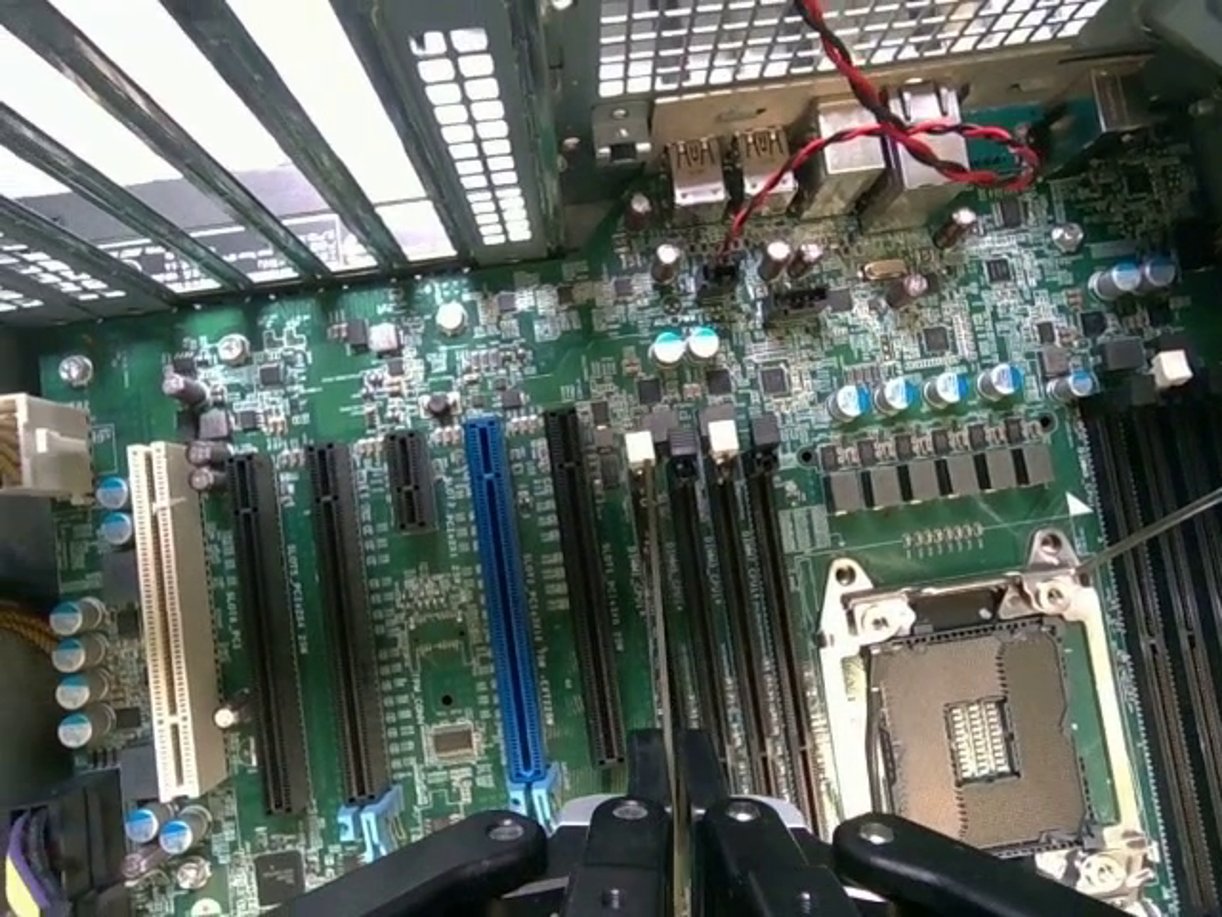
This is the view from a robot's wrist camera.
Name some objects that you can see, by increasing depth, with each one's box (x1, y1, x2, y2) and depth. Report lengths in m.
1. white power connector: [0, 394, 94, 502], 0.177 m
2. green motherboard: [42, 141, 1222, 915], 0.187 m

